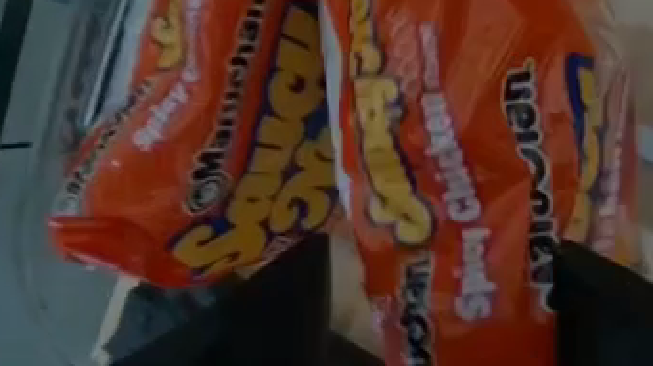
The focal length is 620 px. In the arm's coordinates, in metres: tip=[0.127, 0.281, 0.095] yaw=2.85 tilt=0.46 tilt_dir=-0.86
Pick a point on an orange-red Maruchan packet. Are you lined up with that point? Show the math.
Orange-red Maruchan packet: at (200, 183)
Going straight down, the gripper lands at: (446, 265)
Gap right in the image ≈ -0.049 m
Gap up in the image ≈ 0.013 m
Image right, in the arm's axes = (cos(yaw), sin(yaw)) = (cos(2.85), sin(2.85)) = (-0.958, 0.287)
Image up, in the arm's axes = (-sin(yaw), cos(yaw)) = (-0.287, -0.958)
Move = gap right × image right + gap up × image up = -0.049 × (-0.958, 0.287) + 0.013 × (-0.287, -0.958) = (0.043, -0.027) m
New position = tip + move = (0.127, 0.281) + (0.043, -0.027) = (0.170, 0.254) m
Distance to move = √(0.043² + (-0.027)²) = 0.051 m
Lined up (within 0.02 m)? 0.051 ≥ 0.02, so no
